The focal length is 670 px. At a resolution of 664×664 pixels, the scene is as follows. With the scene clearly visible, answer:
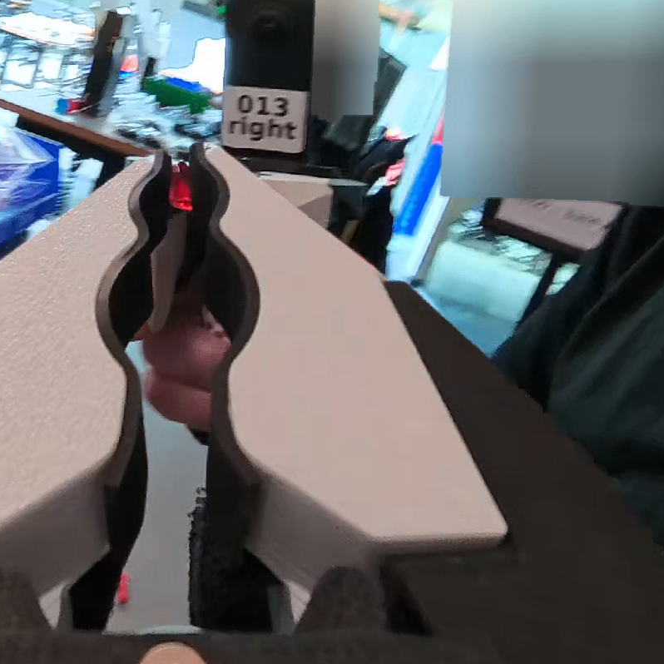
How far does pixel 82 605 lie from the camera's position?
307 millimetres

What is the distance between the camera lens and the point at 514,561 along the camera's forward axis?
0.234ft

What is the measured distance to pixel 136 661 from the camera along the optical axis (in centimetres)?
5.3

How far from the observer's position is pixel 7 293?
85mm

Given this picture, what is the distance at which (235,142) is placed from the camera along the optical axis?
1.019ft

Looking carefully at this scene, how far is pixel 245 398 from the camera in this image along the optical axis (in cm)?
7.9
